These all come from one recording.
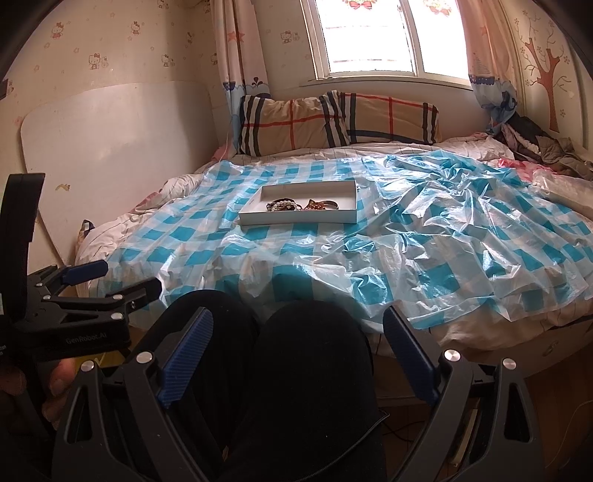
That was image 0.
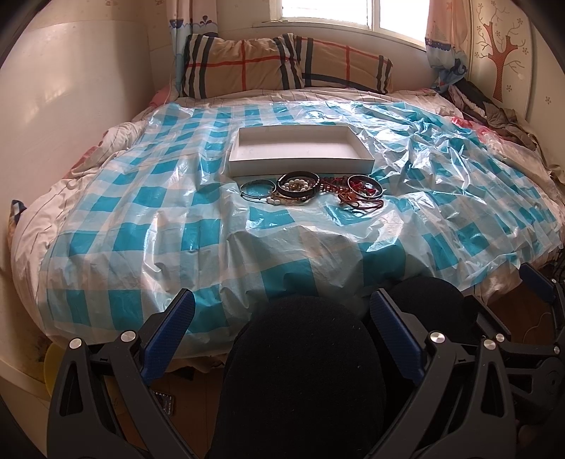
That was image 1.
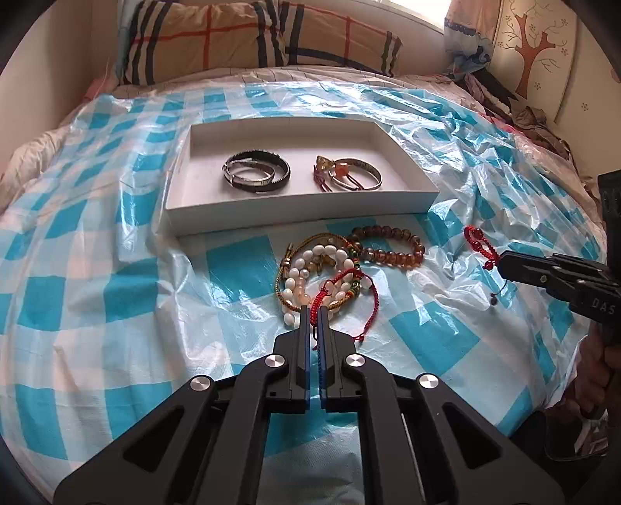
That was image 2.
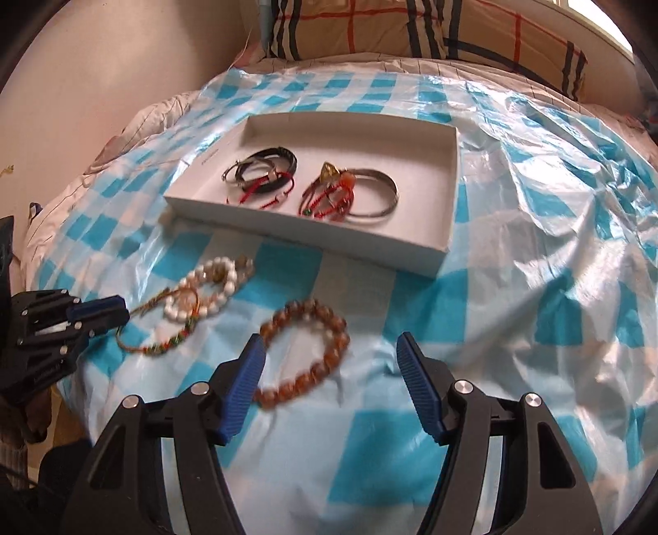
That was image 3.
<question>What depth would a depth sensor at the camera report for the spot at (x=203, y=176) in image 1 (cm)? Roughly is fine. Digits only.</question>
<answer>37</answer>
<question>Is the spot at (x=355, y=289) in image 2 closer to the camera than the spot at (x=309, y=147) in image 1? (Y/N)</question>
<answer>Y</answer>
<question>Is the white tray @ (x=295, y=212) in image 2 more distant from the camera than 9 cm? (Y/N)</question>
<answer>Y</answer>
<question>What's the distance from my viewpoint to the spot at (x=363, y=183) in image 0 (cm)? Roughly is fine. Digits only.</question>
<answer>66</answer>
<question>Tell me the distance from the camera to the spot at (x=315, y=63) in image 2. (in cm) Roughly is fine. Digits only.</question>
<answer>74</answer>
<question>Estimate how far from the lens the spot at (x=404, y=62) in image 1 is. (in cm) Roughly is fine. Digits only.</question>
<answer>91</answer>
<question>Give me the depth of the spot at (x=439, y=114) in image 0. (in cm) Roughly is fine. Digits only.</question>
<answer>103</answer>
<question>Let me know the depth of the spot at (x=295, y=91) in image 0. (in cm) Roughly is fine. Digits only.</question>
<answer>119</answer>
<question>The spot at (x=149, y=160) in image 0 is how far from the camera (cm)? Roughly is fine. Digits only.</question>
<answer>90</answer>
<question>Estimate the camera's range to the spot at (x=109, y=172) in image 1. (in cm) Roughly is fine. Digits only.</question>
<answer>40</answer>
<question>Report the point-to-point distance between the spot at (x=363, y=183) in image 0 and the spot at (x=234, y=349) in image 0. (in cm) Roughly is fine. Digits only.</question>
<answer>60</answer>
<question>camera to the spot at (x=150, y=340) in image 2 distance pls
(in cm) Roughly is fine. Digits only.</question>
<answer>13</answer>
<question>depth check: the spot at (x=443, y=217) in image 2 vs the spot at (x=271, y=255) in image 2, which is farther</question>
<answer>spot at (x=443, y=217) in image 2</answer>
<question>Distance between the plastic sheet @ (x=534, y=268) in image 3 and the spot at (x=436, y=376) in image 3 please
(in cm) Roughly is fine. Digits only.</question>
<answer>12</answer>
